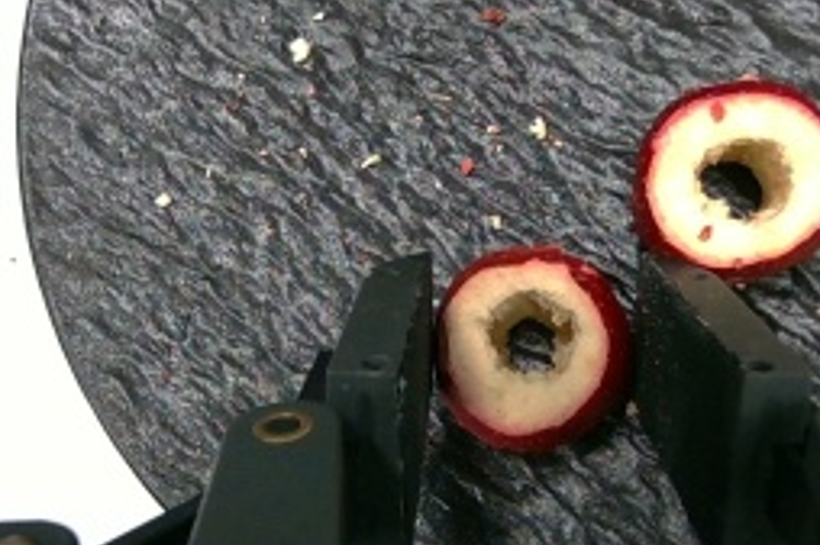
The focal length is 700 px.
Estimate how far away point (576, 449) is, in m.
0.113
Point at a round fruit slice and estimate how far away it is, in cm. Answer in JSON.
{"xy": [534, 336], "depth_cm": 10.0}
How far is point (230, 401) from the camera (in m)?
0.124
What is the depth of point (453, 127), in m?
0.128
